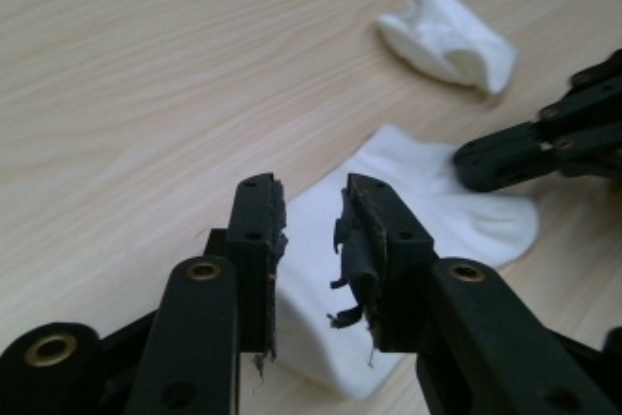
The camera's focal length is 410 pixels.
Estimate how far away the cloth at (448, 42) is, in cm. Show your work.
True span ≈ 8.4 cm
Opposite edges: (404, 9), (506, 86)
Span in pixels = sqrt((506 - 404)^2 + (86 - 9)^2) = 128 px
Depth = focal length * true span / span in pixels = 410 * 8.4 / 128 = 26.9 cm
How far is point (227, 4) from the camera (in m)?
0.28
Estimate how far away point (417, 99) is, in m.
0.26
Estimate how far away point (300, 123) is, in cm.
22.6
